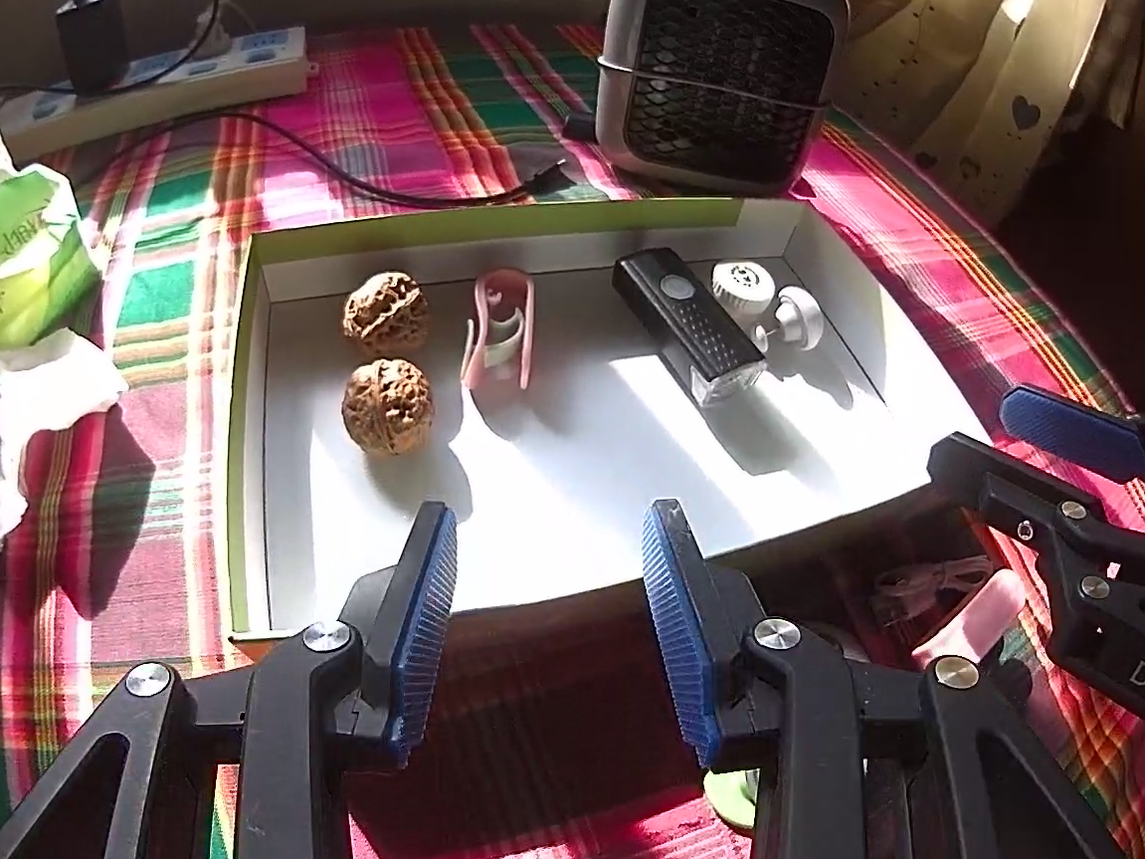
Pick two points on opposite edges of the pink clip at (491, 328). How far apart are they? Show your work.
True span ~ 2.2 cm
Endpoints: (468, 326), (532, 334)
Span in the image = sqrt((532 - 468)**2 + (334 - 326)**2) = 64 px
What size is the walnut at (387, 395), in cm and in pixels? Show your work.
True span ~ 2.9 cm
Endpoints: (387, 358), (387, 454)
Span in the image = 454 - 358 = 96 px
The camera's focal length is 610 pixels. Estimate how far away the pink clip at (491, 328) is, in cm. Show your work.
Distance = focal length * true span / span in the image = 610 * 2.2 / 64 = 21.0 cm
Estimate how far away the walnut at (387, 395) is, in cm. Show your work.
Distance = focal length * true span / span in the image = 610 * 2.9 / 96 = 18.4 cm
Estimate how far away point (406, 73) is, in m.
0.383
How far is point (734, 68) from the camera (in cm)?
25.7
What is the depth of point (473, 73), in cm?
39.2
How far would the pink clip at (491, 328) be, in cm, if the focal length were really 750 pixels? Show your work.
Distance = focal length * true span / span in the image = 750 * 2.2 / 64 = 25.8 cm
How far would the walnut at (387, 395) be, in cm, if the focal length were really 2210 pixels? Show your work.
Distance = focal length * true span / span in the image = 2210 * 2.9 / 96 = 66.8 cm
